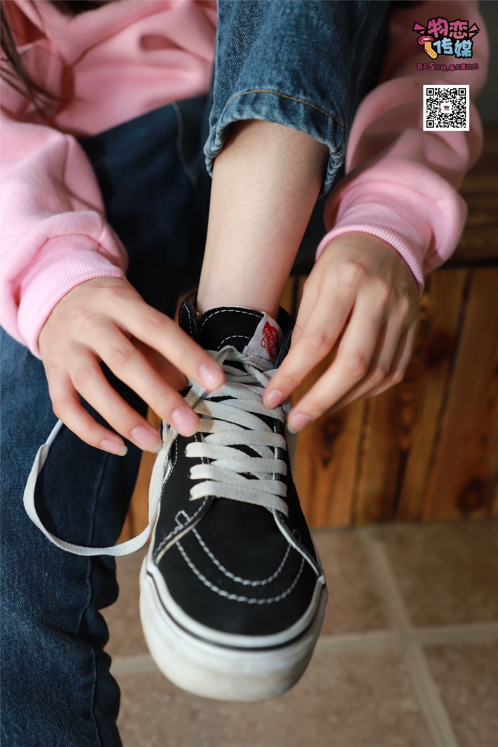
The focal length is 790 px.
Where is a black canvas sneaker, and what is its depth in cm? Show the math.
Position in the image: (230, 529)
Edge pixels: (230, 699), (233, 308)
Size in the image = √((233 - 230)² + (699 - 308)²) = 391 px
Real size ≈ 21.0 cm
Distance = focal length × real size / size in the image = 790 × 21.0 / 391 = 42.4 cm
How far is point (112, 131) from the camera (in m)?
0.633
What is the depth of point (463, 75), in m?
0.589
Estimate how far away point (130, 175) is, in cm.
61.8
